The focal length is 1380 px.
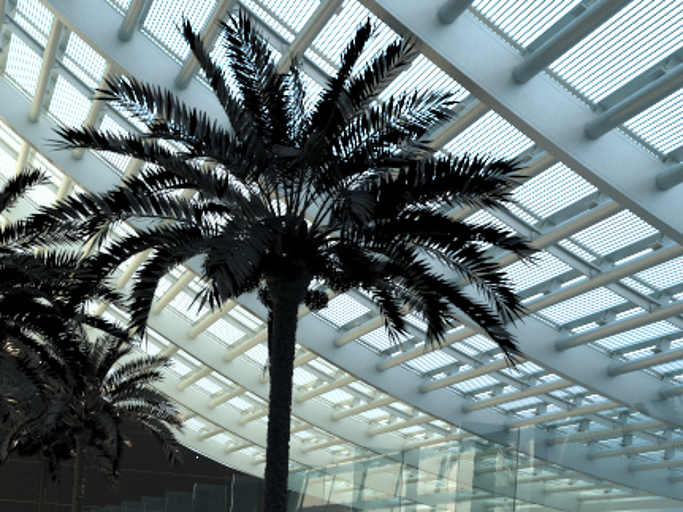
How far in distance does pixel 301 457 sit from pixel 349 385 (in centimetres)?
921

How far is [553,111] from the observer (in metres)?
15.0

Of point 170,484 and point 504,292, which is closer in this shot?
point 504,292

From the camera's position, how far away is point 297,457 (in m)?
38.4

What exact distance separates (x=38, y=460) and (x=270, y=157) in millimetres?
31240

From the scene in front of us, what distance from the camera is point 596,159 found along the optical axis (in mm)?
15029

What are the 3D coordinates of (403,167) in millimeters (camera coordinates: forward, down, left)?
(14399, -850, -623)

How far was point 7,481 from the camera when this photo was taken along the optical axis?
42.4 m

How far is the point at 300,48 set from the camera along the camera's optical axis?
17102 millimetres

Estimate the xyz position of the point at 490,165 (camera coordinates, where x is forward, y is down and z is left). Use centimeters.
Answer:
(1426, -86, -148)

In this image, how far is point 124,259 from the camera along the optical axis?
48.1 feet

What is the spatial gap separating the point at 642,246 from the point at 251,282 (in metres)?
5.94

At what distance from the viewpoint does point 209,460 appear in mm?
44330

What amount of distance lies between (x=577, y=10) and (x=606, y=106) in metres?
1.78

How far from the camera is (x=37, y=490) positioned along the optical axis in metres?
42.6

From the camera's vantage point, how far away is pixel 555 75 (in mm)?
15158

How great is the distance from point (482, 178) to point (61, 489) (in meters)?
32.2

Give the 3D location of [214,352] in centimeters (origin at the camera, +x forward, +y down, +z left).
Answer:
(3211, 220, 291)

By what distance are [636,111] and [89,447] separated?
93.5 ft
